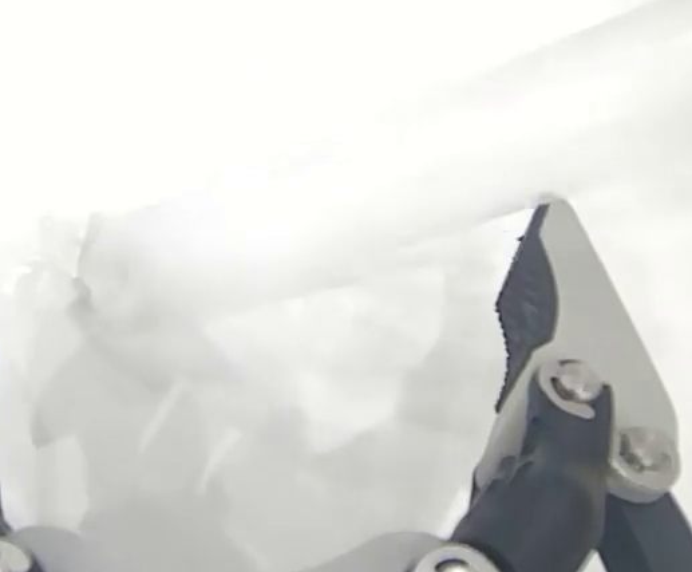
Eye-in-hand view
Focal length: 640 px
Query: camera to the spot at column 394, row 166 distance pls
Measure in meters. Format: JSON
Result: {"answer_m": 0.159}
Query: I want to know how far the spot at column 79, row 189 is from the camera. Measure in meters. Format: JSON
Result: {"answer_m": 0.162}
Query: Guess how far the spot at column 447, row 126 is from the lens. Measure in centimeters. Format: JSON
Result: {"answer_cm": 16.2}
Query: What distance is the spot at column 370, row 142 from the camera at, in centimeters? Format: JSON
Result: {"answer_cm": 16.1}
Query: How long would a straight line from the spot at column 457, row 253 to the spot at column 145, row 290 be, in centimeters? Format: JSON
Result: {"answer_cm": 7.5}
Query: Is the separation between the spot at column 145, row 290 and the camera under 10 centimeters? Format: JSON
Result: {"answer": false}
